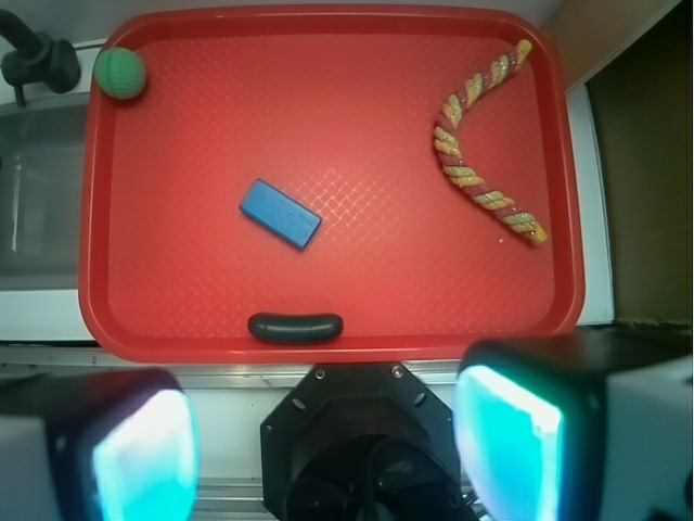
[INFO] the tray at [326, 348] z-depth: 27.8 cm
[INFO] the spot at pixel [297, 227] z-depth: 28.9 cm
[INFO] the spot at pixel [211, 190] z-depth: 30.0 cm
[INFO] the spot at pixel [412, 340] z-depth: 28.7 cm
